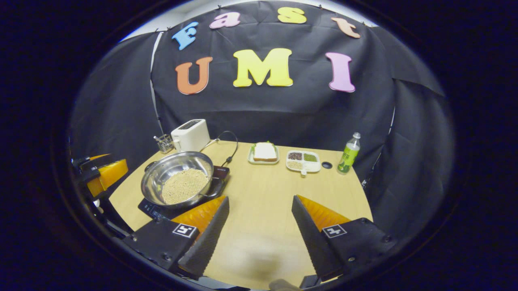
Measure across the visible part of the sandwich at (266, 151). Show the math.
Actual span ~ 10.3 cm
Opposite edges: (254, 151), (275, 151)
Span in the image = 275 - 254 = 21 px
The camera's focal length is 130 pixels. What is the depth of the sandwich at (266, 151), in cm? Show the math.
Distance = focal length * actual span / span in the image = 130 * 10.3 / 21 = 63.8 cm
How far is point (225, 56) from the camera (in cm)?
63.4
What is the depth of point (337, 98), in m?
0.629
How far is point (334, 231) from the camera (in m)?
0.061
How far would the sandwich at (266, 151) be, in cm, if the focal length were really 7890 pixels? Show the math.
Distance = focal length * actual span / span in the image = 7890 * 10.3 / 21 = 3869.9 cm
